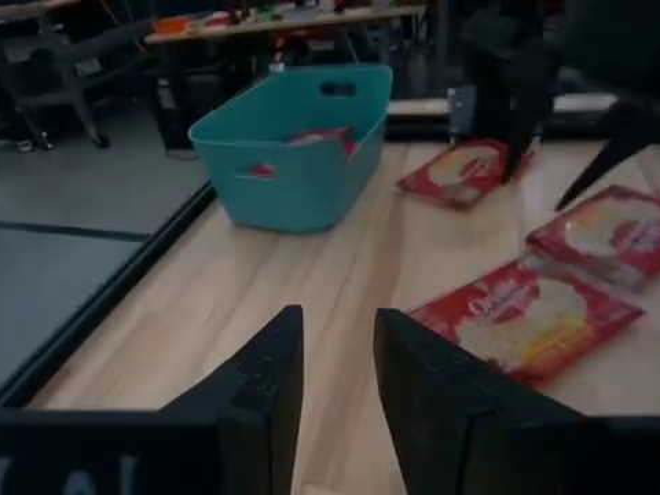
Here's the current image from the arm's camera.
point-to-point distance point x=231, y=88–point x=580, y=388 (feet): 9.2
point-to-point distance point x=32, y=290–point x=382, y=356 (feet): 7.2
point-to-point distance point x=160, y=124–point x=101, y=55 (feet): 3.4
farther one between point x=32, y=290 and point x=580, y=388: point x=32, y=290
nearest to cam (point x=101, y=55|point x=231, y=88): point x=231, y=88
